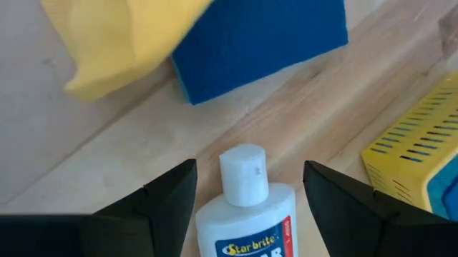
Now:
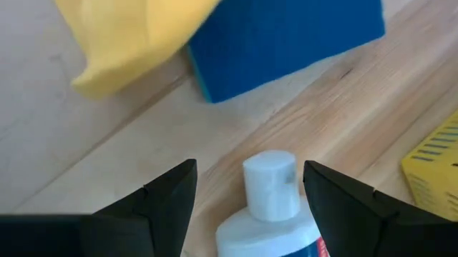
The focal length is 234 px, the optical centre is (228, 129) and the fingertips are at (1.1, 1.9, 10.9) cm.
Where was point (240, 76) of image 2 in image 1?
[217, 79]
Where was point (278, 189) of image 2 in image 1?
[249, 179]
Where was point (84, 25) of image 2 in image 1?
[73, 36]
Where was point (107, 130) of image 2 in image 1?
[96, 127]
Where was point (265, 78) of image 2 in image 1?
[240, 82]
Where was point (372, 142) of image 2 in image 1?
[337, 135]
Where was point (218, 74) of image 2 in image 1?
[198, 78]
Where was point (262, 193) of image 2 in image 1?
[235, 182]
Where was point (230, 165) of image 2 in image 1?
[209, 157]
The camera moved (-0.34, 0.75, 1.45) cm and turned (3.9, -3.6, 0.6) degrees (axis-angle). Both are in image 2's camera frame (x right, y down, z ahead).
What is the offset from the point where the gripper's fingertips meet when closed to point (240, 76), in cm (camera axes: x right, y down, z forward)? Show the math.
In image 1: (217, 79)
Lens distortion: small
With the camera's turn undone = (217, 79) rotated by (-3.9, 3.6, -0.6) degrees = (231, 96)
Shift in y = 96 - 76 = 20 px
Pixels from centre = 96 - 129 = -33 px
Depth = (focal length * move down - pixels from centre * move ahead) / shift = (234 * 0.75 - (-33) * 1.45) / 20 = (175.5 - (-47.85)) / 20 = 223.35 / 20 = 11.2 cm
Right of the camera = (x - centre x) * depth / focal length = (240 - 228) * 11.2 / 234 = 0.6 cm
Down from the camera = (y - centre y) * depth / focal length = (76 - 129) * 11.2 / 234 = -2.5 cm
Offset = (right, down, depth) - fingertips = (0.6, -2.5, 11.2) - (1.1, 1.9, 10.9) = (-0.5, -4.4, 0.3) cm
Would the fingertips close on that exact spot? no
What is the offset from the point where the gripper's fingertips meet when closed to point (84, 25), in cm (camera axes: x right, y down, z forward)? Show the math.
In image 1: (73, 36)
Lens distortion: small
With the camera's turn undone = (73, 36) rotated by (-3.9, 3.6, -0.6) degrees = (96, 59)
Shift in y = 59 - 25 = 34 px
Pixels from centre = 59 - 129 = -70 px
Depth = (focal length * move down - pixels from centre * move ahead) / shift = (234 * 0.75 - (-70) * 1.45) / 34 = (175.5 - (-101.5)) / 34 = 277 / 34 = 8.1 cm
Right of the camera = (x - centre x) * depth / focal length = (84 - 228) * 8.1 / 234 = -5.0 cm
Down from the camera = (y - centre y) * depth / focal length = (25 - 129) * 8.1 / 234 = -3.6 cm
Offset = (right, down, depth) - fingertips = (-5.0, -3.6, 8.1) - (1.1, 1.9, 10.9) = (-6.1, -5.5, -2.8) cm
Would the fingertips close on that exact spot? no
